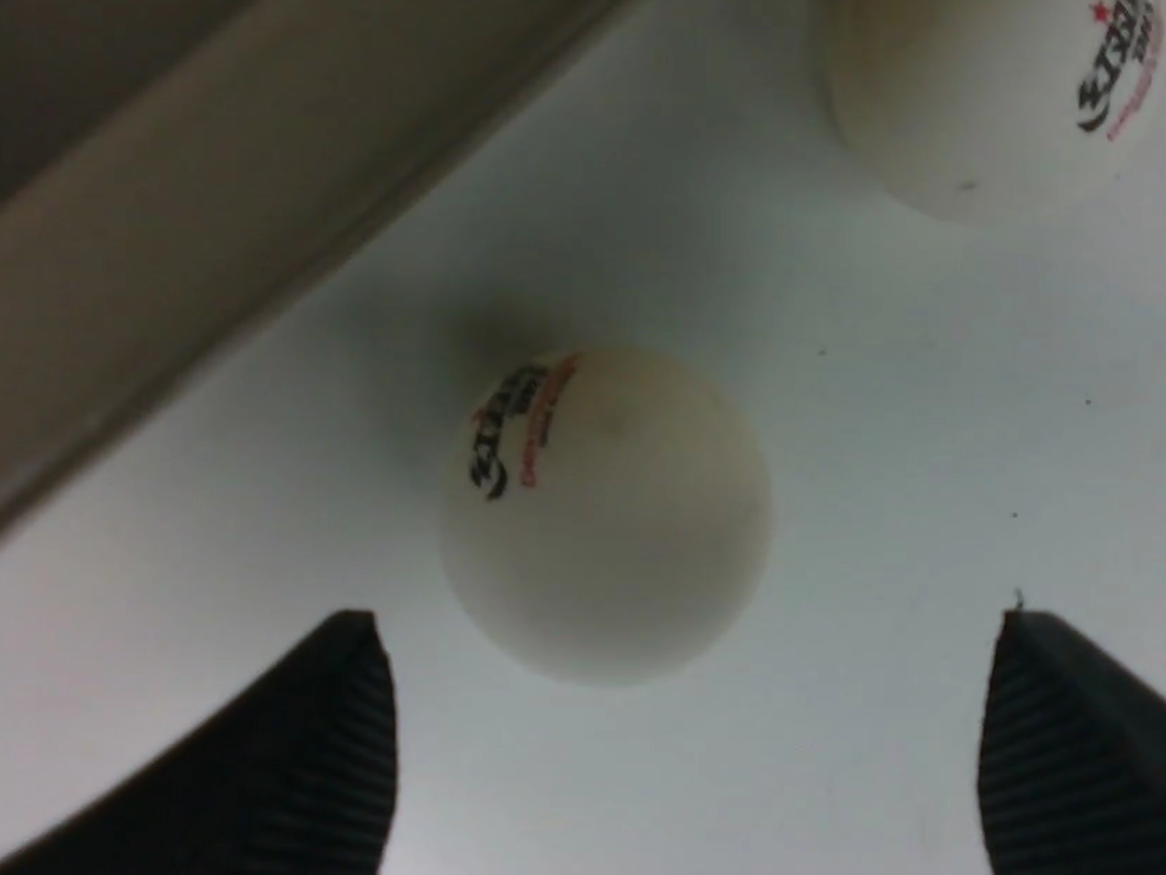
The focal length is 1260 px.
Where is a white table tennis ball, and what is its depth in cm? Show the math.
Location: (608, 493)
Endpoints: (607, 349), (607, 684)
Size in the image = 684 - 349 = 335 px
Real size ≈ 3.7 cm
Depth = focal length × real size / size in the image = 1260 × 3.7 / 335 = 13.9 cm
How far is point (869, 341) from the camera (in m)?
0.176
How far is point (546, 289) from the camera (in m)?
0.171
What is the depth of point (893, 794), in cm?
17.6
